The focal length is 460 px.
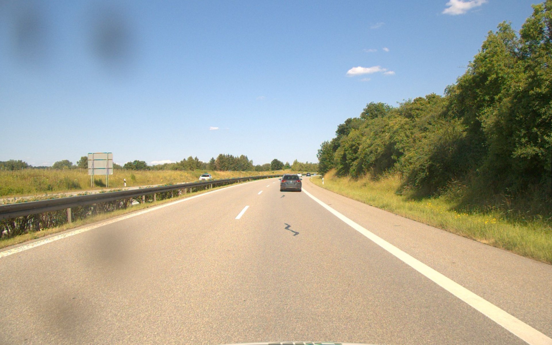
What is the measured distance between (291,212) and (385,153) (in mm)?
26181

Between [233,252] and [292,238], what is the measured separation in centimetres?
245

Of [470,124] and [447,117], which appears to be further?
[447,117]

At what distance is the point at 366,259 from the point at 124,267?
4216mm

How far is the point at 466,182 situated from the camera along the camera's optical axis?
76.9 feet

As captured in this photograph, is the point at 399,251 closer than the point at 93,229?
Yes

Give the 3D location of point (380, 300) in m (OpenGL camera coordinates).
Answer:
(1.21, -1.51, -5.63)

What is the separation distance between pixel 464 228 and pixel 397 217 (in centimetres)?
428

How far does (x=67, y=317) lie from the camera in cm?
488

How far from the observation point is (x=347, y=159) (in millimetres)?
63815

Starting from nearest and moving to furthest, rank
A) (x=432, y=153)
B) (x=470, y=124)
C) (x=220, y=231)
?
(x=220, y=231) → (x=470, y=124) → (x=432, y=153)

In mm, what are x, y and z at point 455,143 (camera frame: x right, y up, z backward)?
(9912, 1436, -26257)

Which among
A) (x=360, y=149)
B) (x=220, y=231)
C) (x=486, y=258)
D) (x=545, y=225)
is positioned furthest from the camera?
(x=360, y=149)

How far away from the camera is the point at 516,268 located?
777cm

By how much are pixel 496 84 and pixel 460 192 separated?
530 centimetres

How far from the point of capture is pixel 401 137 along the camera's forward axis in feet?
126

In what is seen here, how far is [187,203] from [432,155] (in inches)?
533

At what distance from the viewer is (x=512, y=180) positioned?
59.6ft

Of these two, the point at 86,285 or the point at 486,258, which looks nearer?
the point at 86,285

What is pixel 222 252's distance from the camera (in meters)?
8.93

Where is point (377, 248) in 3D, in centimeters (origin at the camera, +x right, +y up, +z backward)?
(202, -156, -967)

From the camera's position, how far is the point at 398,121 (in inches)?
1543

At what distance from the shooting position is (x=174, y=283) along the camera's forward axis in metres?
6.37
